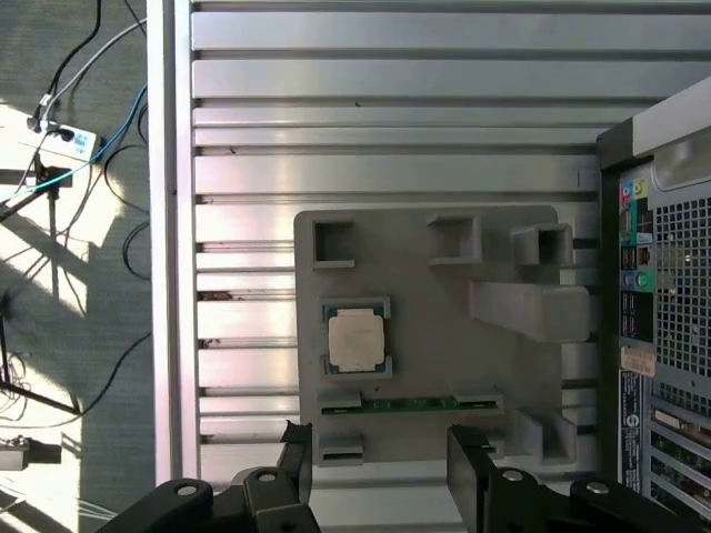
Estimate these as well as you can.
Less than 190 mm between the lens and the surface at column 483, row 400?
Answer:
no
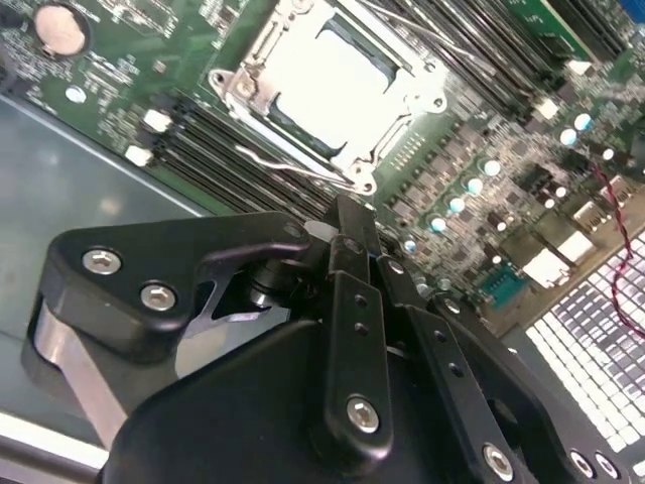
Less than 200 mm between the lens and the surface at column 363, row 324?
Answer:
yes
